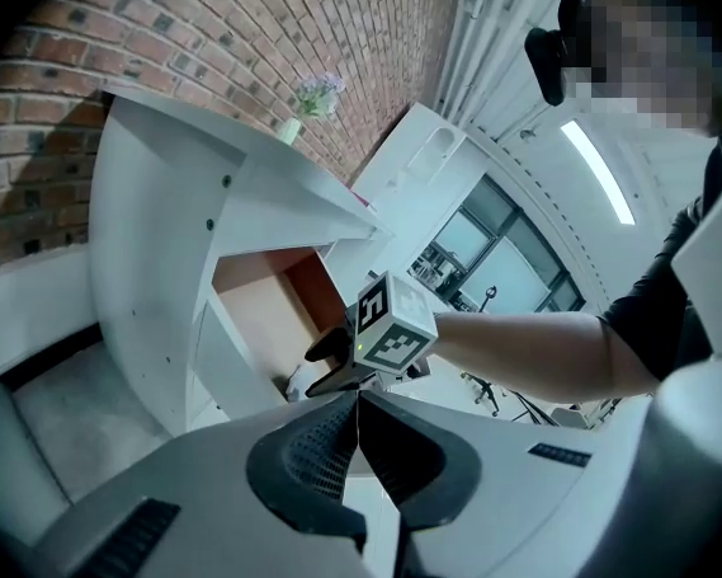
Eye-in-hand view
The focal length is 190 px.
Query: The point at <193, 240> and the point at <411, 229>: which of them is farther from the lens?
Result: The point at <411, 229>.
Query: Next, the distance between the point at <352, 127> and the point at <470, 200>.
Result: 270.1 centimeters.
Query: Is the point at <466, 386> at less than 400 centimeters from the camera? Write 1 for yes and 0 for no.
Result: 1
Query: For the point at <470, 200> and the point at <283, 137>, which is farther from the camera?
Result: The point at <470, 200>.
